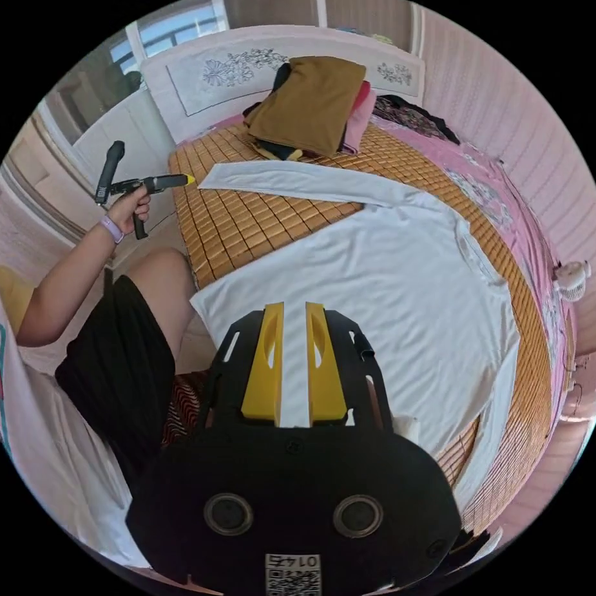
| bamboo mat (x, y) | x=256, y=214 |
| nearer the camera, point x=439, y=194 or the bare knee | The bare knee |
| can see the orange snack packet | No |
